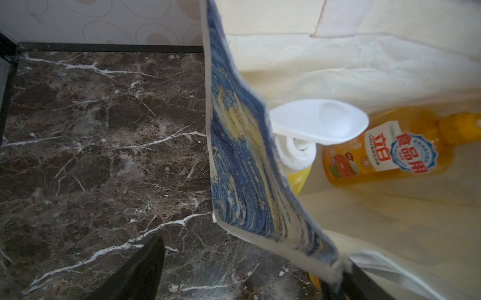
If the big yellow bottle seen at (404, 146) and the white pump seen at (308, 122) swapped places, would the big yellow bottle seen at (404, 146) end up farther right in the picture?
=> no
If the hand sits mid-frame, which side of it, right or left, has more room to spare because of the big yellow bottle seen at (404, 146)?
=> left
